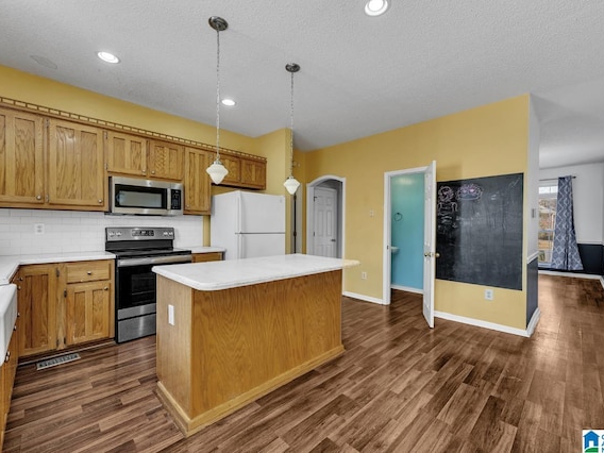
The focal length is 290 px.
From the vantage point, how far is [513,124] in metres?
3.28

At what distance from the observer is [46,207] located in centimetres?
284

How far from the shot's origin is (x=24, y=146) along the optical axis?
269 cm

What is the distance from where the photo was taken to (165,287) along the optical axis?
6.80 ft

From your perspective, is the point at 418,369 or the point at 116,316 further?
the point at 116,316

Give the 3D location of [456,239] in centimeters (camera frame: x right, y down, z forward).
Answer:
(203, 17, 376)

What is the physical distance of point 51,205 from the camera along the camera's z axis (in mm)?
2864

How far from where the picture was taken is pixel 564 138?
4.73 meters

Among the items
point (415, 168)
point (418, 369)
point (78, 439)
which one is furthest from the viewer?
point (415, 168)

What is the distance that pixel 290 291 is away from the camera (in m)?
2.34

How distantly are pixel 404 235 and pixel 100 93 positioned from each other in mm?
5124

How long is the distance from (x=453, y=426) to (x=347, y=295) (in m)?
3.23

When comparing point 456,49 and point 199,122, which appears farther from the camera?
point 199,122

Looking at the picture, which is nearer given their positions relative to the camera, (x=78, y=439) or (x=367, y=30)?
(x=78, y=439)

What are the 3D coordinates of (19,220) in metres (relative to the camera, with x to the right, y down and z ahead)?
(-2.84, -0.06, 2.90)

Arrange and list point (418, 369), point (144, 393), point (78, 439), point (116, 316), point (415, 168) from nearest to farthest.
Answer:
1. point (78, 439)
2. point (144, 393)
3. point (418, 369)
4. point (116, 316)
5. point (415, 168)

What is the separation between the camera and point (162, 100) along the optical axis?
11.3 feet

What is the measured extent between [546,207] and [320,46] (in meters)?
7.69

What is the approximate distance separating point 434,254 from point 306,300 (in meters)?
1.93

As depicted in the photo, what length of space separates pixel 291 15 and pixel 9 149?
2.77 meters

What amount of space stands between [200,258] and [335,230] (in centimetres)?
333

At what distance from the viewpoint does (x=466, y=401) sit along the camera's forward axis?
2.05 meters

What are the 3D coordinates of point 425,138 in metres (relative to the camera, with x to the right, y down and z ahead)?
(1.74, -1.23, 4.02)
